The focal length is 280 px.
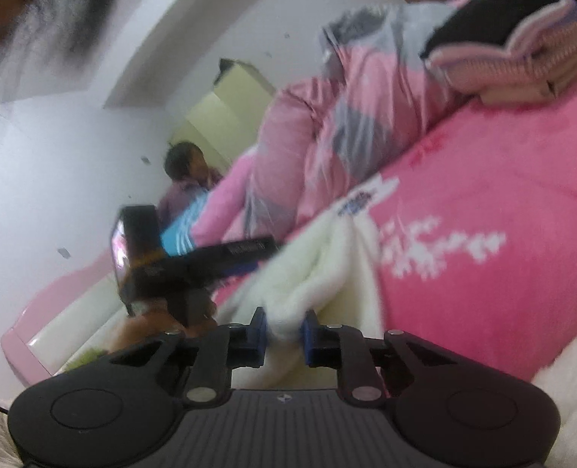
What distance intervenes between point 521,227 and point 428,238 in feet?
0.302

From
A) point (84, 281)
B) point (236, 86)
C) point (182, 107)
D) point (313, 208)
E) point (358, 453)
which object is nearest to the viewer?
point (358, 453)

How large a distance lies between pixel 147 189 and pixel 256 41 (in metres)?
1.806

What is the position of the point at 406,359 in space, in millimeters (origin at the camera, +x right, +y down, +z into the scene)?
(33, 35, 69)

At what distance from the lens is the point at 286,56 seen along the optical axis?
237.0 cm

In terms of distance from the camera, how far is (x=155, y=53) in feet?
7.463

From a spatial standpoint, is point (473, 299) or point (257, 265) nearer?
point (473, 299)

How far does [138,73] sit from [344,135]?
2591 millimetres

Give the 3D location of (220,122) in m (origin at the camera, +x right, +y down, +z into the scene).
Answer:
(-0.599, -1.005, 2.345)

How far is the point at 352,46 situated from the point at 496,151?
572 millimetres

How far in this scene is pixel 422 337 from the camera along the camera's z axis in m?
0.145

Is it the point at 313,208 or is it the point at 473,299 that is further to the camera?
the point at 313,208

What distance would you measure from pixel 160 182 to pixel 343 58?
1957 millimetres

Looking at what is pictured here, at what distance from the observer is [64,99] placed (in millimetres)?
1752

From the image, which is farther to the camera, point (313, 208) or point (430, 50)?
point (313, 208)

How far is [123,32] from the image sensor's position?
1.686 metres

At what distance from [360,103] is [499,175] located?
0.427m

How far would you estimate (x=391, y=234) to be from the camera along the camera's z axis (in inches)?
11.35

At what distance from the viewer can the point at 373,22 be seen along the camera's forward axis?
631 millimetres

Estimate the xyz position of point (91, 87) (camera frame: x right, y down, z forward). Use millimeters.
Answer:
(-1856, -1421, 1941)

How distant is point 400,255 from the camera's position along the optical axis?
0.240m

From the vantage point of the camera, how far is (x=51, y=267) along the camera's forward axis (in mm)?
1115

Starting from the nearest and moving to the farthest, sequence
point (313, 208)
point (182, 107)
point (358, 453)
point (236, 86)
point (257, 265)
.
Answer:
point (358, 453), point (257, 265), point (313, 208), point (236, 86), point (182, 107)
